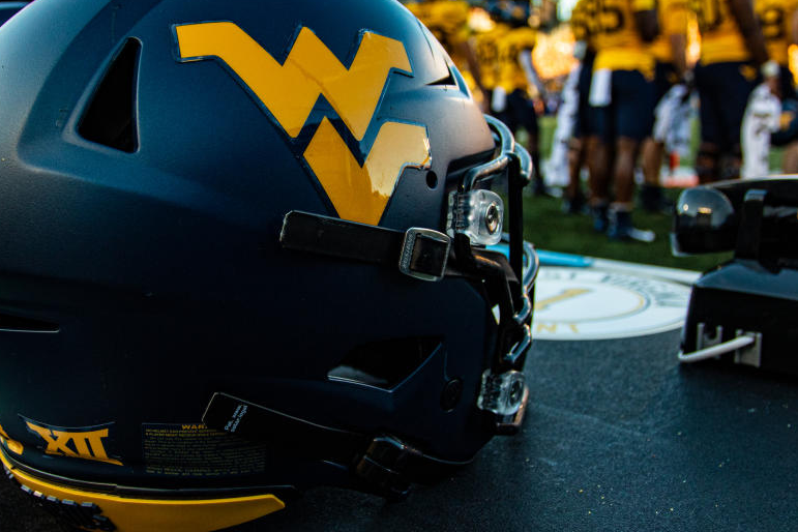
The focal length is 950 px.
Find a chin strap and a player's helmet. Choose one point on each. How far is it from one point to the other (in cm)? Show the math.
Chin strap: at (331, 446), depth ≈ 44.7 cm
Player's helmet: at (220, 241), depth ≈ 40.4 cm
Offset across the image ≈ 10.8 cm
Depth offset = 44.7 − 40.4 = 4.3 cm
Straight-line distance = √(offset across the image² + depth offset²) = √(10.8² + 4.3²) = 11.6 cm
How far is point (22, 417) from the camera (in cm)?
43.1
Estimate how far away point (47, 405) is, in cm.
42.3
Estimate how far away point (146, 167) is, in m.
0.398
